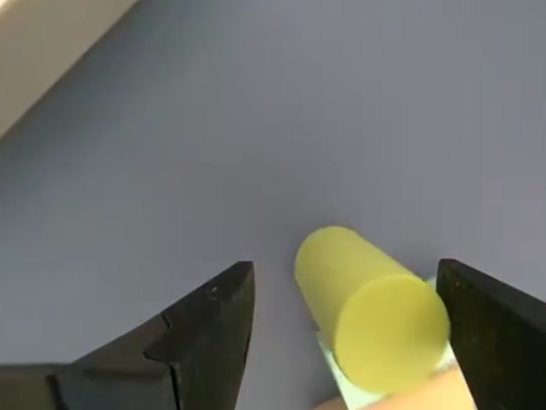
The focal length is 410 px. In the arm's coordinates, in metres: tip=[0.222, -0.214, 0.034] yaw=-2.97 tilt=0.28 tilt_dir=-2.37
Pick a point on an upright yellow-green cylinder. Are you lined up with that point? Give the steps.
Upright yellow-green cylinder: at (377, 318)
Going straight down, the gripper lands at: (343, 280)
Offset right in the image ≈ 0.002 m
Offset up in the image ≈ -0.001 m
Image right, in the arm's axes = (cos(yaw), sin(yaw)) = (cos(-2.97), sin(-2.97)) = (-0.985, -0.171)
Image up, in the arm's axes = (-sin(yaw), cos(yaw)) = (0.171, -0.985)
Move = offset right × image right + offset up × image up = 0.002 × (-0.985, -0.171) + (-0.001) × (0.171, -0.985) = (-0.002, 0.001) m
New position = tip + move = (0.222, -0.214) + (-0.002, 0.001) = (0.220, -0.213) m
Distance to move = √((-0.002)² + 0.001²) = 0.002 m
Lined up (within 0.02 m)? 0.002 < 0.02, so yes
